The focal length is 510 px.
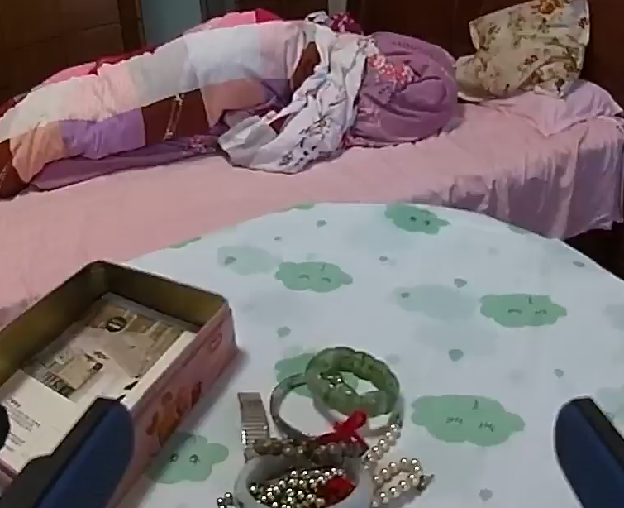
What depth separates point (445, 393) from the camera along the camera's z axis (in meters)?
0.312

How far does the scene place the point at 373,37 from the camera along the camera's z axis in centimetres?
133.7

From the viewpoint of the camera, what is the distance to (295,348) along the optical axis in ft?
1.213

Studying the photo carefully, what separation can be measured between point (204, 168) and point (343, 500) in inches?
39.90

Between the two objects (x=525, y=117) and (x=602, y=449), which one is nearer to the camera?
(x=602, y=449)

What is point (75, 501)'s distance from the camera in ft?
0.251

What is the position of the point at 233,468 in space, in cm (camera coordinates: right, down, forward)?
(-4.7, 12.6, 27.9)

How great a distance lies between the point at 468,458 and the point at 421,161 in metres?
0.896

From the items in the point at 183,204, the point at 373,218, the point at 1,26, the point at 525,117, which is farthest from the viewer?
the point at 1,26

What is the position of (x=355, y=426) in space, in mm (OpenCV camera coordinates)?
(23, 94, 265)

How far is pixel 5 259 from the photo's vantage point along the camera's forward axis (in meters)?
0.858

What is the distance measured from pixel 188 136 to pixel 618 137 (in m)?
1.142

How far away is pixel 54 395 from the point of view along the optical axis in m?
0.327

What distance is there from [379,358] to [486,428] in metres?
0.095

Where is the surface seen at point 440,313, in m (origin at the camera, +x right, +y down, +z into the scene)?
(0.099, 0.046, 0.381)

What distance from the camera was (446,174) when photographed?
1.036 m

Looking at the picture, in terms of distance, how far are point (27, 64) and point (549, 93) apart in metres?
2.892

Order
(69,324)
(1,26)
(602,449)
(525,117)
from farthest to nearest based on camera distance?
(1,26) → (525,117) → (69,324) → (602,449)

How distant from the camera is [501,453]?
0.864 ft

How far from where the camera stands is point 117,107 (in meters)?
1.136

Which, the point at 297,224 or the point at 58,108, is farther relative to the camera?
the point at 58,108

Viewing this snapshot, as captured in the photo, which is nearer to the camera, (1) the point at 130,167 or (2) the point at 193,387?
(2) the point at 193,387

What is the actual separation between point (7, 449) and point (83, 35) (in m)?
3.118
